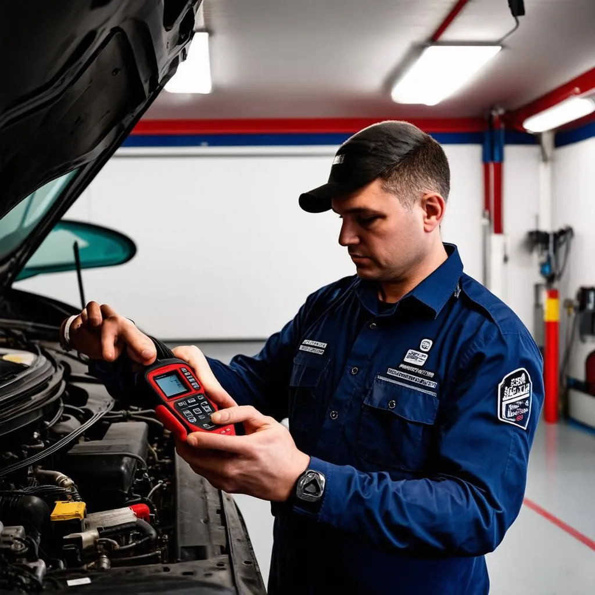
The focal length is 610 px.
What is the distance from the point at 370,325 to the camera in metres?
1.41

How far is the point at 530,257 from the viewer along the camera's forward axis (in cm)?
631

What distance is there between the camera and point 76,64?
3.43ft

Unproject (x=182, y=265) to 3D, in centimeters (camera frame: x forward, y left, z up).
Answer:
(612, 116, 32)

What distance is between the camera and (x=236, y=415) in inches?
40.3

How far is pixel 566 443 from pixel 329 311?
14.4ft

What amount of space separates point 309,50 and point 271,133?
2.04 metres

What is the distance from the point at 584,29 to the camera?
385cm

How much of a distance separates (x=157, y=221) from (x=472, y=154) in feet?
10.8

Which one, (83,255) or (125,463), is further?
(83,255)

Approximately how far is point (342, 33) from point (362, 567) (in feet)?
11.3

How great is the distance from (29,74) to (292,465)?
77cm

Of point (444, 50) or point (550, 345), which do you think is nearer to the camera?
point (444, 50)

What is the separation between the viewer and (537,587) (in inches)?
116

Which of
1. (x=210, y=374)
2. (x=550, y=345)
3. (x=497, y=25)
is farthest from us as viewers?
(x=550, y=345)

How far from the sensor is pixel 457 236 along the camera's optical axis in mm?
6305

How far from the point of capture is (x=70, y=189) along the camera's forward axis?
1.92 metres

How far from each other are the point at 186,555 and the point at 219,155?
521cm

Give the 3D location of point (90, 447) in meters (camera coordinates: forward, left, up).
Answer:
(1.68, 0.57, -0.41)

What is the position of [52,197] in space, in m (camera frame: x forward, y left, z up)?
(1.99, 0.80, 0.33)

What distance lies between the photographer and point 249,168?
6.13 m

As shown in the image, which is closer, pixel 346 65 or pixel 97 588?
pixel 97 588

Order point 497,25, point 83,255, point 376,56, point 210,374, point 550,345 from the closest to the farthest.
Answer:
point 210,374 < point 83,255 < point 497,25 < point 376,56 < point 550,345
